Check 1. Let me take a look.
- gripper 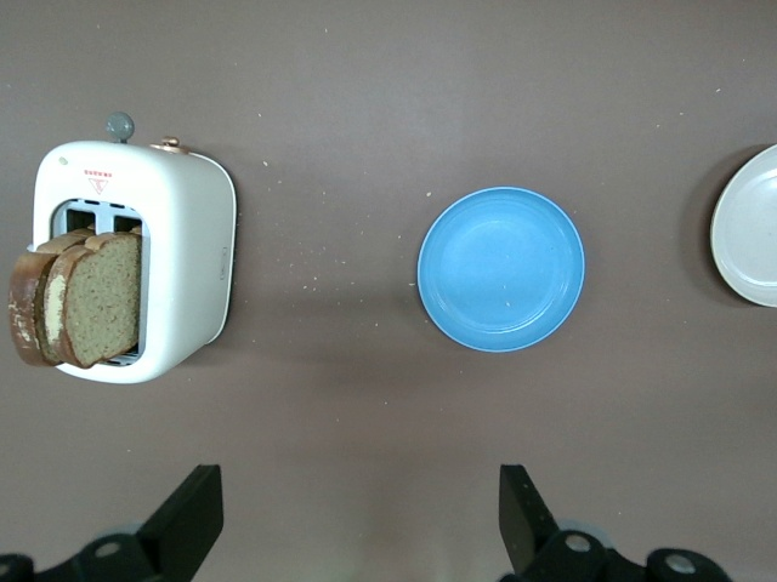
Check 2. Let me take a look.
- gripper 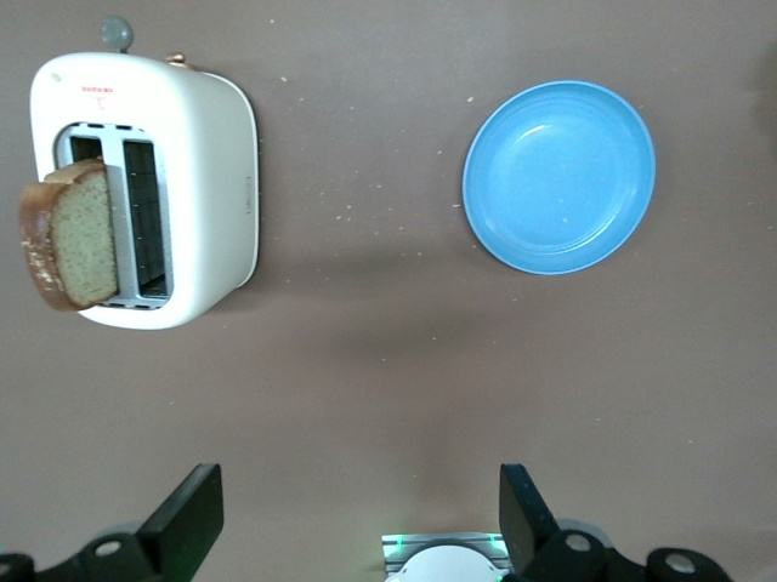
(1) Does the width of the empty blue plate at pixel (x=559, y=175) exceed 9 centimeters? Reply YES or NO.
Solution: YES
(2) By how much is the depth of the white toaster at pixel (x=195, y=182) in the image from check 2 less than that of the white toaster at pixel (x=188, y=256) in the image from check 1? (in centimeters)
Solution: 7.3 centimeters
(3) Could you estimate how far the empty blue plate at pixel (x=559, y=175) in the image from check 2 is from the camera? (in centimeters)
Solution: 50.6 centimeters
